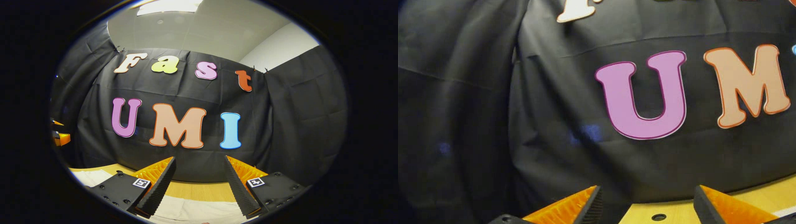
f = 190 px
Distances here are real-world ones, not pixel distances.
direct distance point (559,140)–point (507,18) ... 0.772 m.
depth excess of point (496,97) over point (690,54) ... 0.184 m.
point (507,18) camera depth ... 0.809 m.
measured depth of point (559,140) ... 0.746 m.
